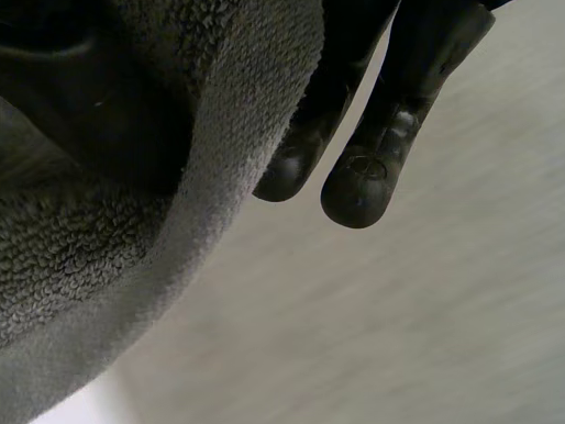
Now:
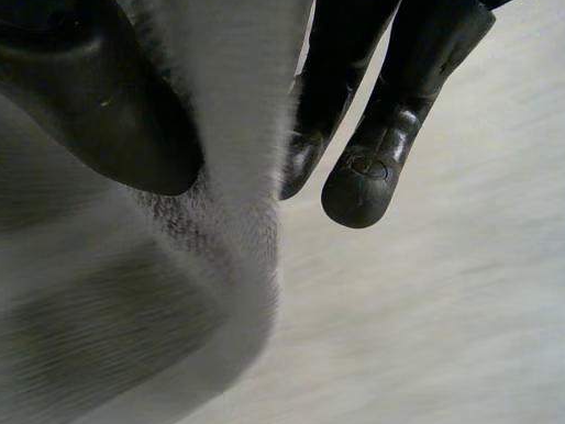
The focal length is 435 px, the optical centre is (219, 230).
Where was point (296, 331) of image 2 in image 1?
[519, 254]
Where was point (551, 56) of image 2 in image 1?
out of view
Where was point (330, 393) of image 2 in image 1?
[560, 323]
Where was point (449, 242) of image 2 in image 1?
out of view
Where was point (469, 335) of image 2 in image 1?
out of view
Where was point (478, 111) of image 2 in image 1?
out of view
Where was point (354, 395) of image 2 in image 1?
out of view
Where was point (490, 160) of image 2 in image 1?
out of view
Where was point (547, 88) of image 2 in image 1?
out of view
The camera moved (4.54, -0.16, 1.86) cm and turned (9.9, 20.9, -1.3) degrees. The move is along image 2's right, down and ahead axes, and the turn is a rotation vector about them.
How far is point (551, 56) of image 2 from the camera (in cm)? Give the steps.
Same point in image 1: out of view, so can't triangulate
Depth ≈ 55.4 cm
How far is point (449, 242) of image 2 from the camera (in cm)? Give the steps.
Same point in image 1: out of view, so can't triangulate
Depth ≈ 54.0 cm
